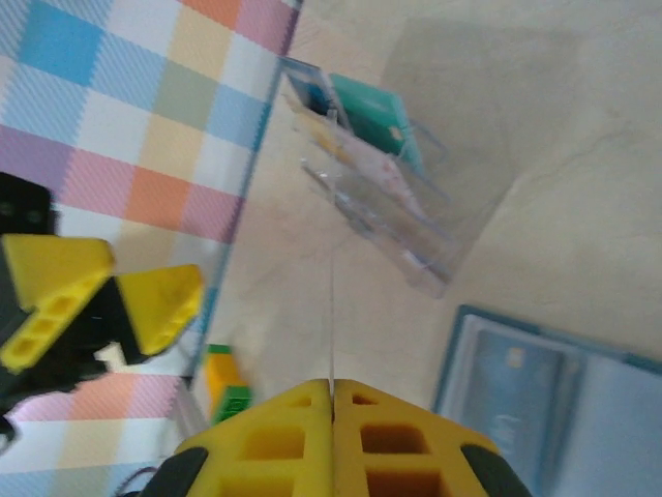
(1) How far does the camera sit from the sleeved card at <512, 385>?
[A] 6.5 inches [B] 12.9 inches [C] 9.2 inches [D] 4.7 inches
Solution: [C] 9.2 inches
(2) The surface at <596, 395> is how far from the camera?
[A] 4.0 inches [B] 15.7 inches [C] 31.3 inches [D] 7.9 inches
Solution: [D] 7.9 inches
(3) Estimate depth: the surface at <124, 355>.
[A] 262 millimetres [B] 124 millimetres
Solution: [A] 262 millimetres
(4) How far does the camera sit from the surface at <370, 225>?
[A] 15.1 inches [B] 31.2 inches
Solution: [A] 15.1 inches
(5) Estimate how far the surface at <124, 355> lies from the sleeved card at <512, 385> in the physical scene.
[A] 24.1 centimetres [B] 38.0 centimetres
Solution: [A] 24.1 centimetres
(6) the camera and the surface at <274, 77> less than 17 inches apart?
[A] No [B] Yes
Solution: [A] No
